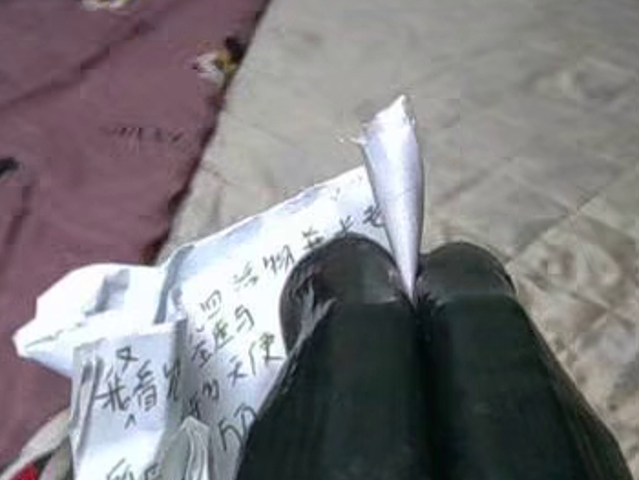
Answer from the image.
### Tell which is farther away: point 482,55 or point 585,291.
point 482,55

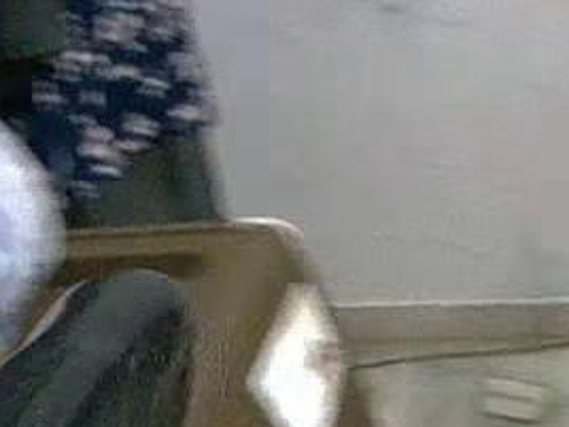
### Tell which is farther away: point 166,107 or point 105,162.
point 166,107

